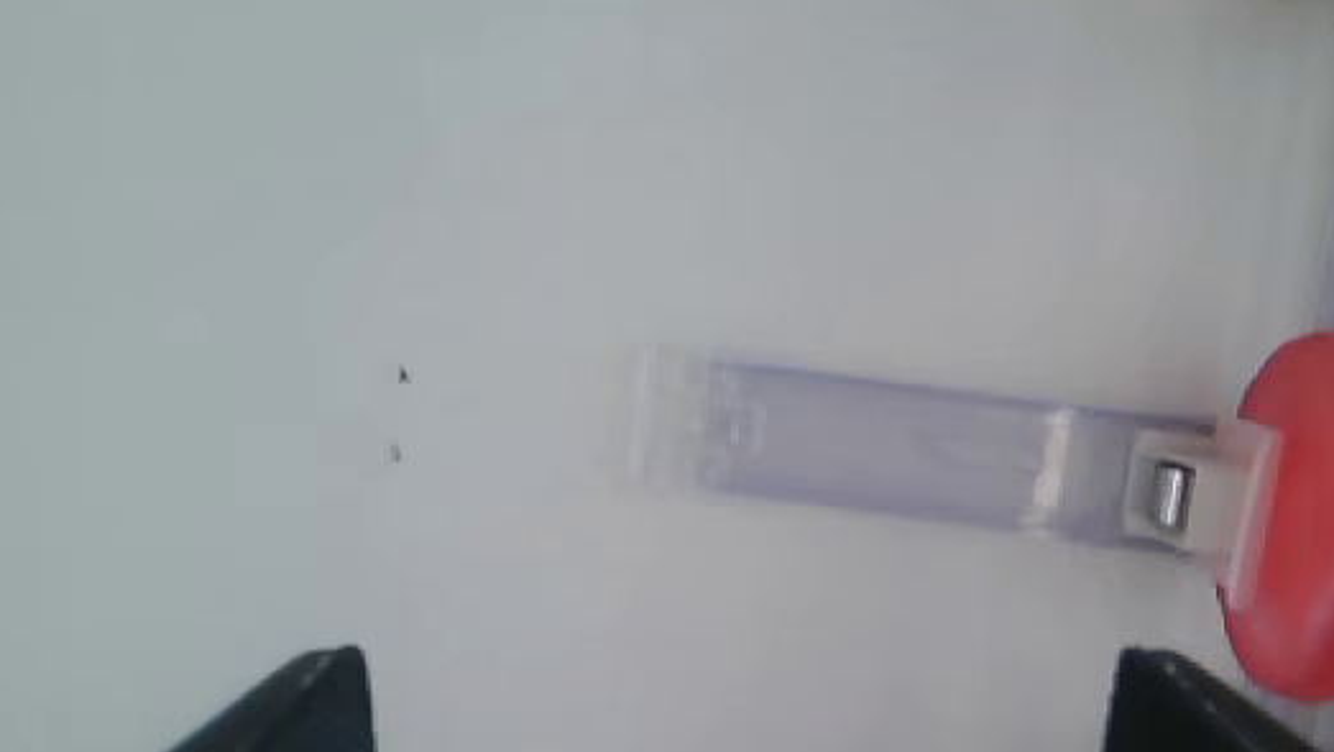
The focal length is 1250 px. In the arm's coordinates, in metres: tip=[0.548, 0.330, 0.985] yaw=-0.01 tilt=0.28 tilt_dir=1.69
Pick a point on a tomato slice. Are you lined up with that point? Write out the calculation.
Tomato slice: pixel (1325, 510)
Going straight down, the gripper lands at: (757, 444)
Gap right in the picture ≈ 0.117 m
Gap up in the picture ≈ -0.006 m
Picture right, in the arm's axes = (cos(yaw), sin(yaw)) = (cos(-0.01), sin(-0.01)) = (1.000, -0.010)
Picture up, in the arm's axes = (-sin(yaw), cos(yaw)) = (0.010, 1.000)
Move = gap right × picture right + gap up × picture up = 0.117 × (1.000, -0.010) + (-0.006) × (0.010, 1.000) = (0.117, -0.007) m
Target = tip + move = (0.548, 0.330) + (0.117, -0.007) = (0.665, 0.323) m
Length of the move = √(0.117² + (-0.007)²) = 0.117 m
Lined up (within 0.02 m)? 0.117 ≥ 0.02, so no
